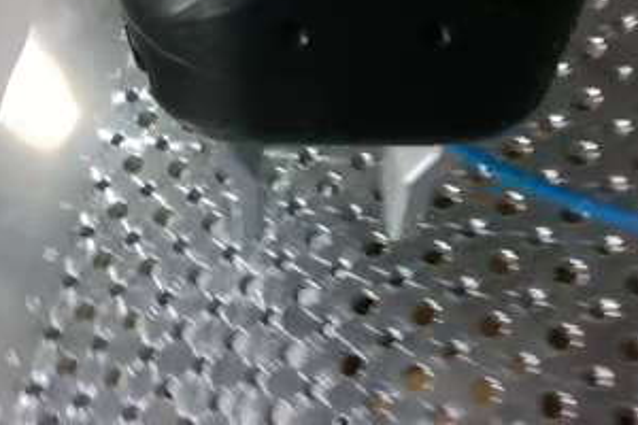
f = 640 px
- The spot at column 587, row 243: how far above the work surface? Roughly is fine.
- Approx. 0 inches.
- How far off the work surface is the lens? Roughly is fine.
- Approx. 9 inches.
